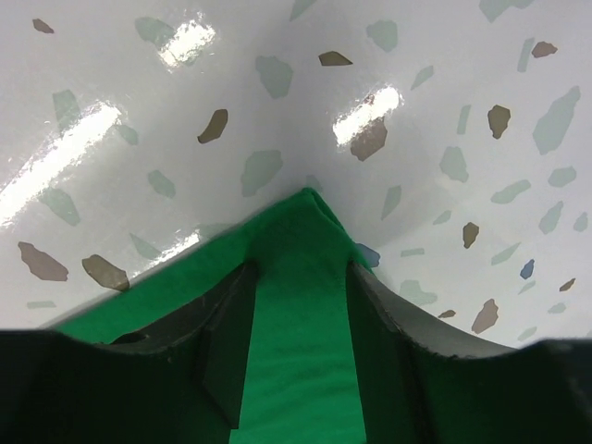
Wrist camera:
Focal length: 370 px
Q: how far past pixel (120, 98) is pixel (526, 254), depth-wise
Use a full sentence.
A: Taking pixel (120, 98) as the reference, pixel (526, 254) is farther away by 2.0 inches.
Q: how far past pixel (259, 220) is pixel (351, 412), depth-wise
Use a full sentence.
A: Taking pixel (259, 220) as the reference, pixel (351, 412) is farther away by 2.6 inches.
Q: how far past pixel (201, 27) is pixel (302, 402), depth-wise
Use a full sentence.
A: Taking pixel (201, 27) as the reference, pixel (302, 402) is farther away by 3.5 inches.
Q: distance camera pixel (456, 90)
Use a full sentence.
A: The depth at pixel (456, 90) is 4.9 inches.
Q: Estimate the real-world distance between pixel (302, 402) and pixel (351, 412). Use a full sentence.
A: The estimated distance from pixel (351, 412) to pixel (302, 402) is 1.2 inches.
